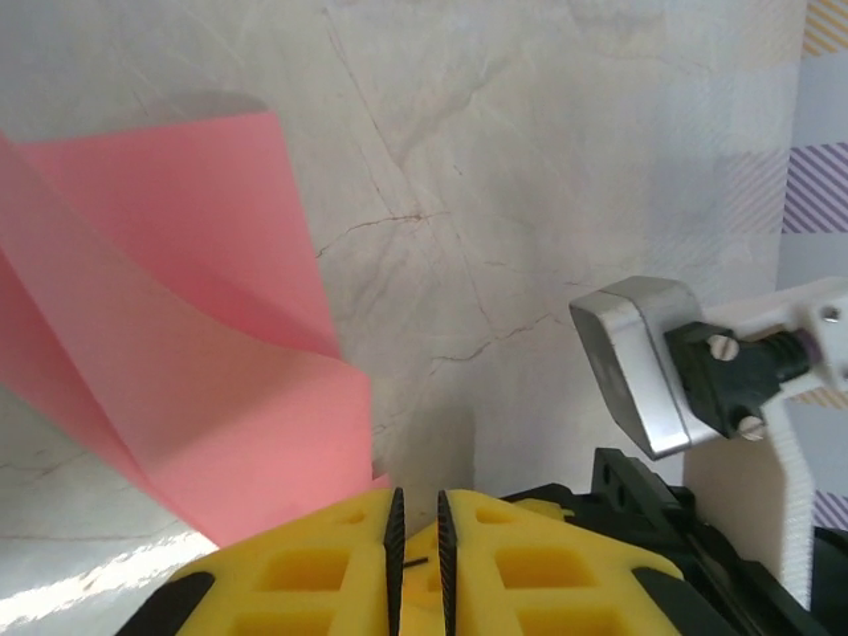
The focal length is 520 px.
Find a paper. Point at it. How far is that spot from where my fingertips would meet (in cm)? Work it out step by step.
Where the fingertips would meet: at (420, 516), depth ≈ 9.3 cm
Paper: at (166, 325), depth ≈ 10.8 cm
Forward = object depth − fingertip depth = 10.8 − 9.3 = 1.5 cm
Right of the fingertips ≈ -5.3 cm
Down from the fingertips ≈ -3.4 cm
Straight-line distance = √(forward² + right² + down²) = √(1.5² + (-5.3)² + (-3.4)²) = 6.5 cm
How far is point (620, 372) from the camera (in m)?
0.128
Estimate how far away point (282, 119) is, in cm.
12.1
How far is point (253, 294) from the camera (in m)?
0.121
